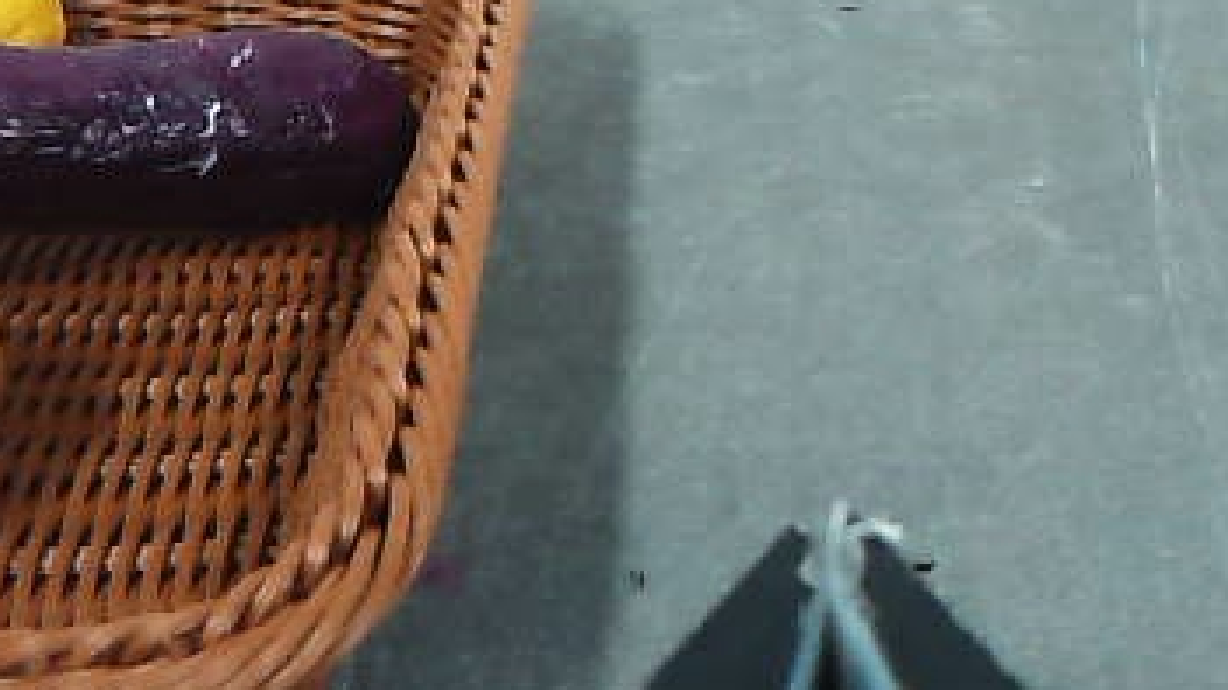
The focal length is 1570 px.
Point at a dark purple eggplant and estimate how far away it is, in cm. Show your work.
Pixel: (232, 124)
Endpoints: (56, 49), (58, 224)
Span in the image = sqrt((58 - 56)^2 + (224 - 49)^2) = 175 px
Actual span: about 3.5 cm
Depth = focal length * actual span / span in the image = 1570 * 3.5 / 175 = 31.4 cm
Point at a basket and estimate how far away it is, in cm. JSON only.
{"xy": [85, 649], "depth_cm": 19.6}
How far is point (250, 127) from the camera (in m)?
0.320
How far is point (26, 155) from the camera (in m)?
0.303
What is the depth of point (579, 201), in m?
0.390
